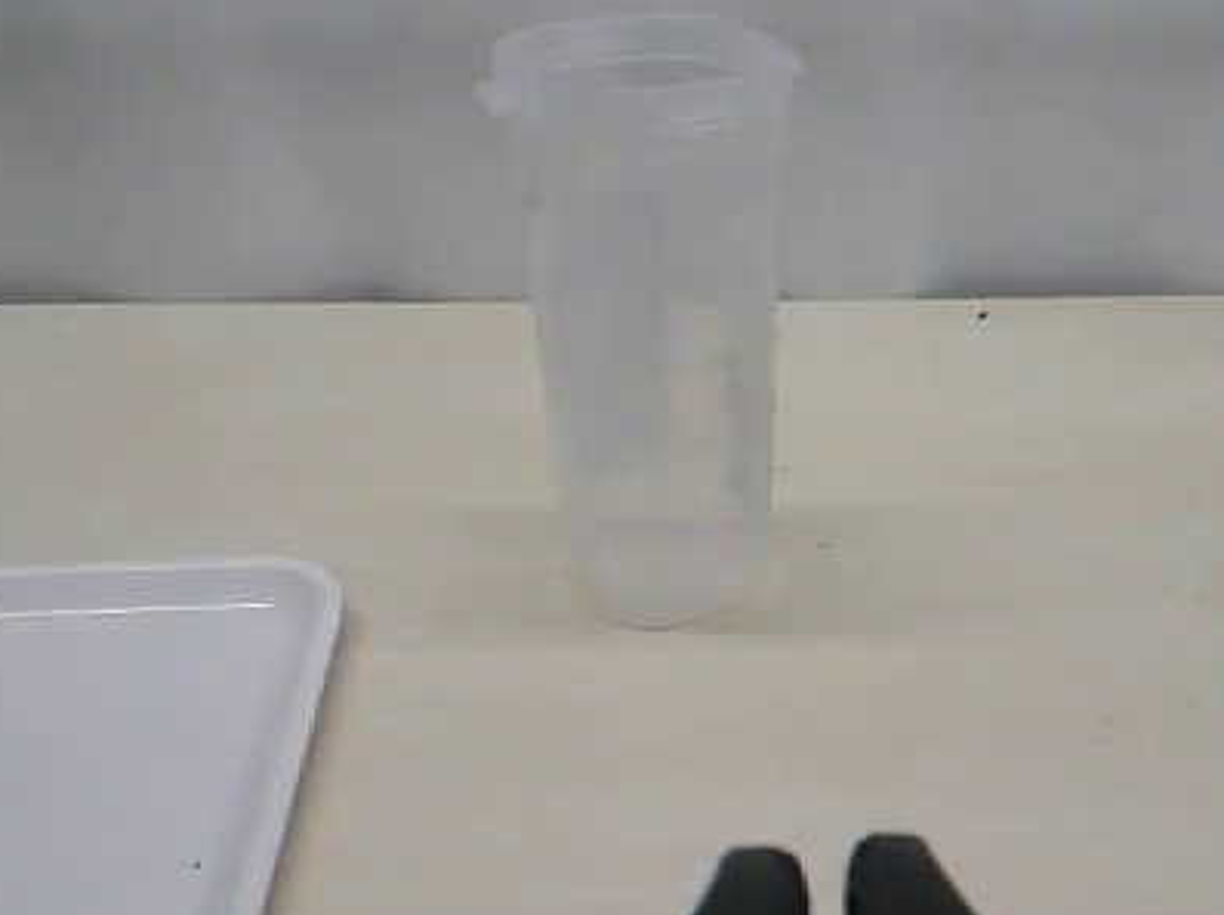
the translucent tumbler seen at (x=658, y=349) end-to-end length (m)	0.186
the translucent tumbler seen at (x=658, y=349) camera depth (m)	0.439
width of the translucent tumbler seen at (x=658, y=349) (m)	0.072
